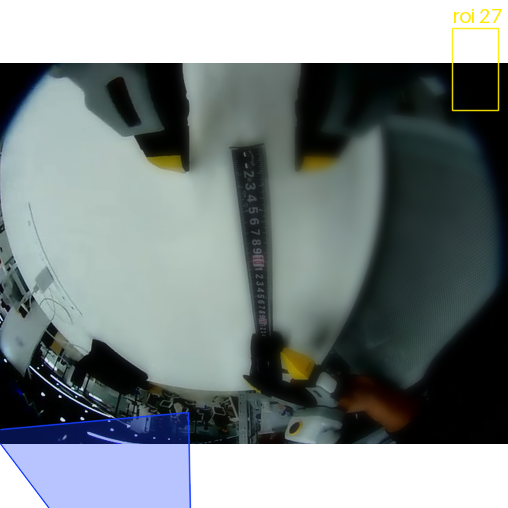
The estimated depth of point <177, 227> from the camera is 0.15 m.
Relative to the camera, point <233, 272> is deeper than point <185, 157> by 0.09 m.
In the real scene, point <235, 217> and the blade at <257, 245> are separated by 0.03 m, point to point.
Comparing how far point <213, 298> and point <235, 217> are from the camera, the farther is point <213, 298>.
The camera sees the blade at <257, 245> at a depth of 0.15 m.
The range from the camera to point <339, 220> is 0.16 m.
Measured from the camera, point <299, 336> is 0.26 m away.
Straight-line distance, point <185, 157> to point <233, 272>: 0.13 m.
